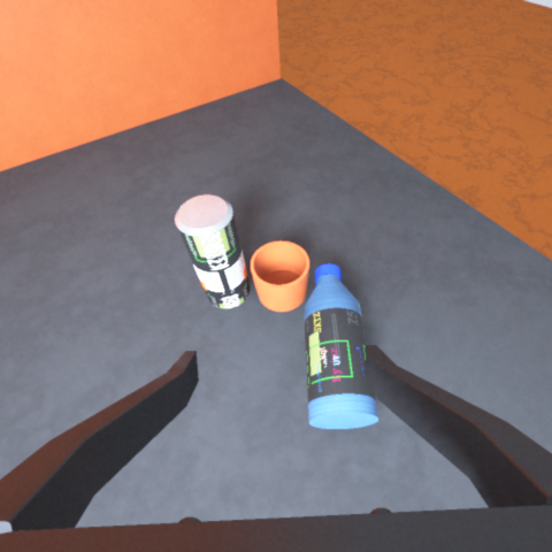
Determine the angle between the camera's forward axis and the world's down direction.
~36 degrees
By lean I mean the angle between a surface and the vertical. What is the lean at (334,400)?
~71 degrees
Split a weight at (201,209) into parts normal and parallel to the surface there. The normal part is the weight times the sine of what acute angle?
~90 degrees
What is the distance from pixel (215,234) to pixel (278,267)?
~136 mm
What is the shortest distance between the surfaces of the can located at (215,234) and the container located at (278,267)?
~7 mm
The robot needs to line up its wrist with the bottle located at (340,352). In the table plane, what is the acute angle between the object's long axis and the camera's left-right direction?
~90 degrees
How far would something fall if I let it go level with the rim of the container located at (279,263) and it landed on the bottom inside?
~49 mm
